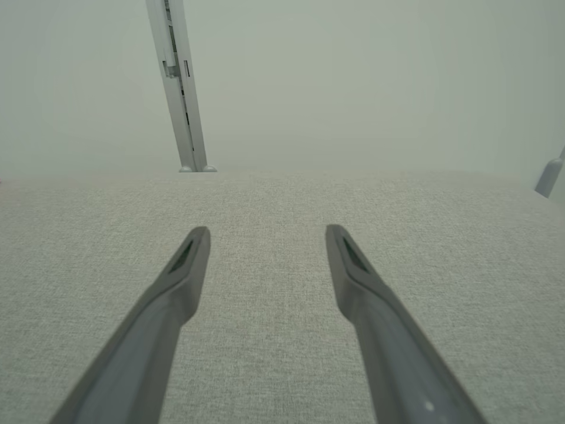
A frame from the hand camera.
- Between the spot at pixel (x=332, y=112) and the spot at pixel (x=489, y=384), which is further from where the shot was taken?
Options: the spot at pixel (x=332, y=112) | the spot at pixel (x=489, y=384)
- the spot at pixel (x=332, y=112)
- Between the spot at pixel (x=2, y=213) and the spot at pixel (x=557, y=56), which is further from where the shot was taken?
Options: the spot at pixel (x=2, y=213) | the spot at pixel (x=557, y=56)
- the spot at pixel (x=557, y=56)
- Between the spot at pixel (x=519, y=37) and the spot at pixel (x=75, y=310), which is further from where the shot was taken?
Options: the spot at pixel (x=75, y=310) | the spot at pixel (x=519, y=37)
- the spot at pixel (x=519, y=37)
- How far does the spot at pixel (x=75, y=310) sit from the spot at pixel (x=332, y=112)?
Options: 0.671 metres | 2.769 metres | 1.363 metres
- 0.671 metres
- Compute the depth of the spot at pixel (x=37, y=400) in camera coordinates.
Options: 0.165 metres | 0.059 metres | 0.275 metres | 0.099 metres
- 0.165 metres
